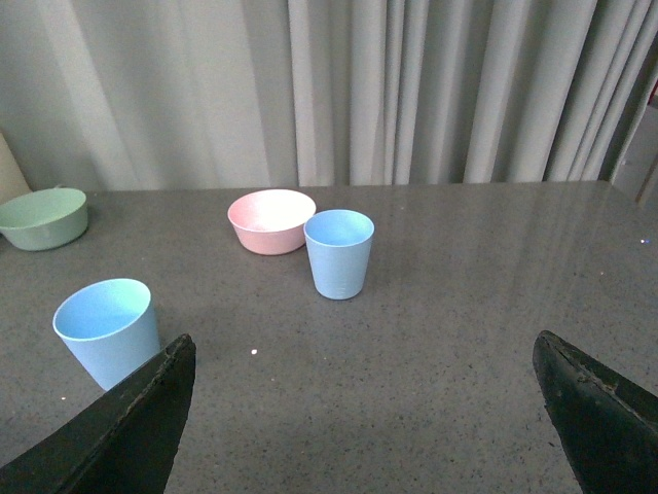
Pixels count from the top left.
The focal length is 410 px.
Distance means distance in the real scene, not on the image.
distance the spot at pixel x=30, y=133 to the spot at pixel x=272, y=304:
56.4 centimeters
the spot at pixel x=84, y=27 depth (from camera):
57.5 centimeters
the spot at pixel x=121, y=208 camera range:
66.3 centimeters
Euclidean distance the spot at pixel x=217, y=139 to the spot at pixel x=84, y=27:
23.5 centimeters
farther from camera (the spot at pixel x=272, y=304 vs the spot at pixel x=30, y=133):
the spot at pixel x=30, y=133
